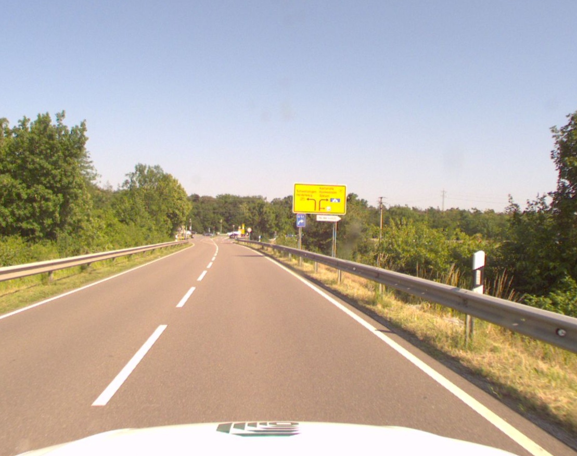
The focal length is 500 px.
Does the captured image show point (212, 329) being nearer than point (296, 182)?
Yes

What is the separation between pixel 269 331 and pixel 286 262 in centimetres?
1709

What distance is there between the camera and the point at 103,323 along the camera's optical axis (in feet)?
28.0

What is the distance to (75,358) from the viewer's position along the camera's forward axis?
6.01 metres

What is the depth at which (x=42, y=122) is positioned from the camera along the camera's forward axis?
2247 centimetres

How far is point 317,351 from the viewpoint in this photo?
21.0 feet

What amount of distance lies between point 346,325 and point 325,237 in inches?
1297

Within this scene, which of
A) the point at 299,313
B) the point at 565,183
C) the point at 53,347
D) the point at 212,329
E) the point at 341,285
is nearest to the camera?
the point at 53,347

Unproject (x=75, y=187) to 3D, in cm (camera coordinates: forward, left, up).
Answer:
(2448, 1080, 201)

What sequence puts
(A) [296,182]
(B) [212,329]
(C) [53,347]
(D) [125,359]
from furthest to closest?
(A) [296,182] → (B) [212,329] → (C) [53,347] → (D) [125,359]

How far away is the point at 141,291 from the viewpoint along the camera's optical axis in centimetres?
1328

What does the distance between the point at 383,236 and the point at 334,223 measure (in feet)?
39.6

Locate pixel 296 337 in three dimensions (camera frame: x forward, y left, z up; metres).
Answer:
(7.15, -0.07, -1.53)

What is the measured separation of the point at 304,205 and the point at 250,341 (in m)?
23.7

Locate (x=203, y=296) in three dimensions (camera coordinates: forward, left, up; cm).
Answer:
(1192, 210, -163)

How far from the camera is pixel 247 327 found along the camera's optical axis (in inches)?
314

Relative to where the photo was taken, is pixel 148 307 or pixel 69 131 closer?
pixel 148 307

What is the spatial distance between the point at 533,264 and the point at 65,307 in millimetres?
10831

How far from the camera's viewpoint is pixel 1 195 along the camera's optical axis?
2129 cm

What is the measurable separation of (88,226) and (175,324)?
22291 millimetres

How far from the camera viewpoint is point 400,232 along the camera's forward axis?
2259 cm

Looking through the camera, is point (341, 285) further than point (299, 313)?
Yes

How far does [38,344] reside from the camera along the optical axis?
22.5 feet
